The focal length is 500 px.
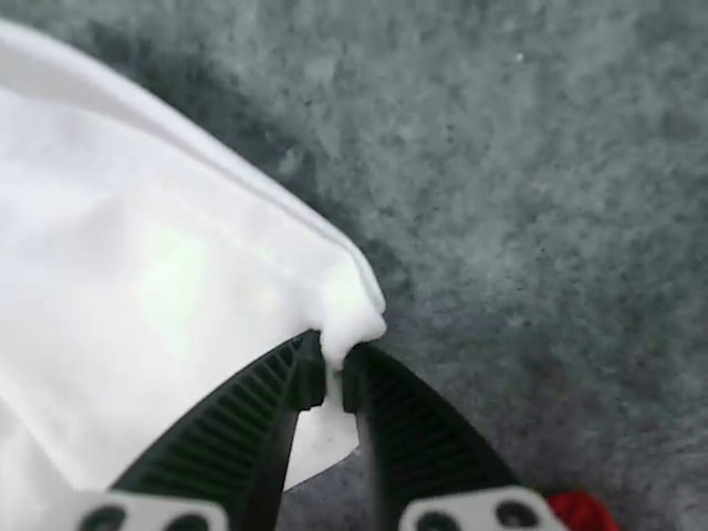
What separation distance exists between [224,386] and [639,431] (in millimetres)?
105

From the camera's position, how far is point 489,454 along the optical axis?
0.09 metres

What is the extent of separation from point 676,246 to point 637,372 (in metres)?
0.03

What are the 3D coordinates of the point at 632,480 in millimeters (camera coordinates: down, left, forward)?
(59, -73, 137)

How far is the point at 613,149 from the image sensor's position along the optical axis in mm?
98

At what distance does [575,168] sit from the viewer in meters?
0.10

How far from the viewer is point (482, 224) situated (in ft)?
0.35

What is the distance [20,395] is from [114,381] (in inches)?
1.03

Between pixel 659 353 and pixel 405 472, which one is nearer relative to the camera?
pixel 405 472

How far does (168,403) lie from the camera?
0.13 metres

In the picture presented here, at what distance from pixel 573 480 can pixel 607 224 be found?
3.00 inches

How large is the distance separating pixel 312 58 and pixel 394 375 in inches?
2.65

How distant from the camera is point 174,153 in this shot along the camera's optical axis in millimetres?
100

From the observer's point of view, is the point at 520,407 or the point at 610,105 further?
the point at 520,407

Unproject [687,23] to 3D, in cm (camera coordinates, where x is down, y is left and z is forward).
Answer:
(-4.3, -5.7, 8.7)

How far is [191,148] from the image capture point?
0.323 feet

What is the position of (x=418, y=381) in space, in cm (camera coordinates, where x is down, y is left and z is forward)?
(2.5, -1.2, 10.8)

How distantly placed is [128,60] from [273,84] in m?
0.03

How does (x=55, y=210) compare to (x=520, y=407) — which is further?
(x=520, y=407)

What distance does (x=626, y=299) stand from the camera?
11.2 cm

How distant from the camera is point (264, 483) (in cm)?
8.8
